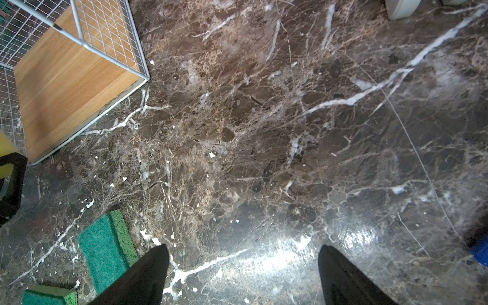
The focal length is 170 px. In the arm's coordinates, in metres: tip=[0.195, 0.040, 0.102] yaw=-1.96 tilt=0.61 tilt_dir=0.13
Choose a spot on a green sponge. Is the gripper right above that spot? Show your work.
Green sponge: pixel (105, 242)
Spot straight below the gripper: (271, 212)
Error right in the image ~ -0.228 m
Error up in the image ~ -0.052 m
Image right, in the arm's axes = (cos(yaw), sin(yaw)) = (cos(-1.96), sin(-1.96)) = (-0.379, -0.925)
Image up, in the arm's axes = (-sin(yaw), cos(yaw)) = (0.925, -0.379)
Move = error right * image right + error up * image up = -0.228 * (-0.379, -0.925) + (-0.052) * (0.925, -0.379) = (0.038, 0.231) m
Goal = tip + move = (0.195, 0.040) + (0.038, 0.231) = (0.233, 0.271) m
Distance to move = sqrt(0.038**2 + 0.231**2) = 0.234 m
Lined up (within 0.02 m)? 0.234 >= 0.02, so no
